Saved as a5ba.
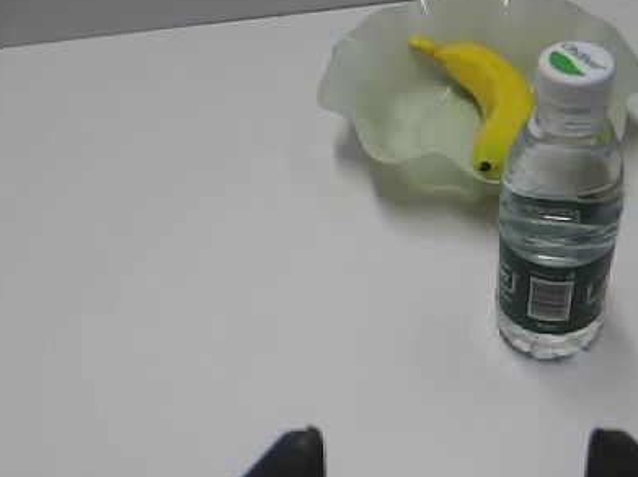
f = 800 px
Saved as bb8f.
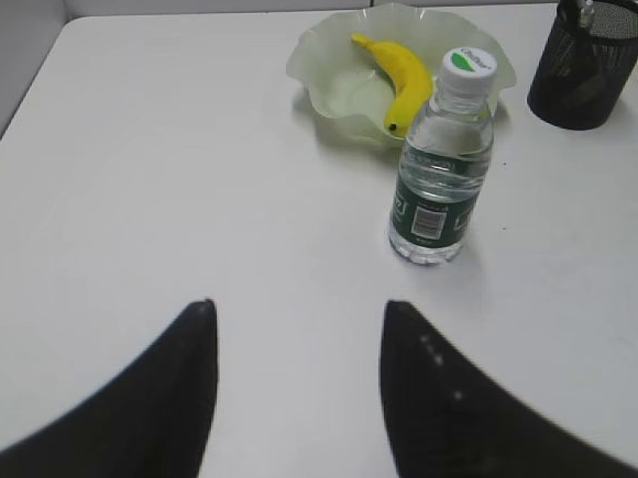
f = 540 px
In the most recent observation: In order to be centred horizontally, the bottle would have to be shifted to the left.
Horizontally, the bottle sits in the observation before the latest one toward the right.
